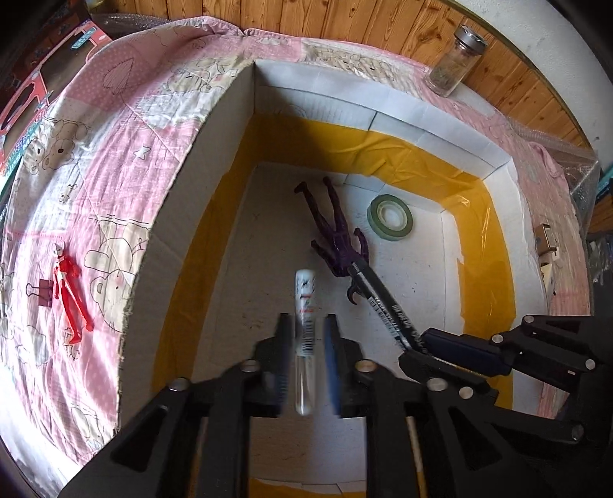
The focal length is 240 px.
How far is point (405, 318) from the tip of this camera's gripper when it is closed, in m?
0.061

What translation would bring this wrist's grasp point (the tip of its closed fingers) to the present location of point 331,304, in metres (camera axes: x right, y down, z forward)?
(0.021, 0.003, 0.065)

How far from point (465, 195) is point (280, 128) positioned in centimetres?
19.1

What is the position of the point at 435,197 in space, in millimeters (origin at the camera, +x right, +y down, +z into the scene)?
(138, -66, 218)

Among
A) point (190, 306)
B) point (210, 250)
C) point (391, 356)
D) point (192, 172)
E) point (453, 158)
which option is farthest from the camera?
point (391, 356)

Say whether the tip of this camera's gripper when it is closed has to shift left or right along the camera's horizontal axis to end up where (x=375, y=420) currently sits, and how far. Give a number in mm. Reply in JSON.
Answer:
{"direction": "right", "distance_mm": 19}

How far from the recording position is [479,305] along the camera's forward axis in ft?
0.549

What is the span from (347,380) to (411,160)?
183mm

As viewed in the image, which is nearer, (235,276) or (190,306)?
(190,306)

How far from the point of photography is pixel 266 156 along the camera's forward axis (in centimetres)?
20.5

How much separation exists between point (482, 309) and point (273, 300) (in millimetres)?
185

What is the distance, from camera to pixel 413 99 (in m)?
0.121

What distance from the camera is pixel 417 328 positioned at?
0.203 meters

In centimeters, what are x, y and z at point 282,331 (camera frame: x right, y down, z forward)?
(-1.0, 3.2, 10.0)

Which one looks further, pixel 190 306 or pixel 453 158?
pixel 453 158

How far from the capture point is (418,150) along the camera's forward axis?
165mm

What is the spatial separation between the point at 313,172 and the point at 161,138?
19.7 cm

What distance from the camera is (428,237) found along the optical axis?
23.3cm

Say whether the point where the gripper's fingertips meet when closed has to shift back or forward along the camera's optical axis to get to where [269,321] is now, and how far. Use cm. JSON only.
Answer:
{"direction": "forward", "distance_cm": 5.4}

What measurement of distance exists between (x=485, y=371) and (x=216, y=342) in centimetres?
18.9

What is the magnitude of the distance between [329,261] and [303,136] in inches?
4.24

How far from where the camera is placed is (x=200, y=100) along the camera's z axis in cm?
24.9

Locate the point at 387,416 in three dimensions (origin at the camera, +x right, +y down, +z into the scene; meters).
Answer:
(0.022, 0.043, 0.051)

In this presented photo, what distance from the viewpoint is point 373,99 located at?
5.10 inches

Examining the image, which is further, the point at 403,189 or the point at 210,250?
the point at 403,189

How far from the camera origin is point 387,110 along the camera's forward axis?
0.135 m

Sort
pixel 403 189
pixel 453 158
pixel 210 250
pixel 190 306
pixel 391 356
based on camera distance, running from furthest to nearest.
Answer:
pixel 403 189
pixel 391 356
pixel 453 158
pixel 210 250
pixel 190 306
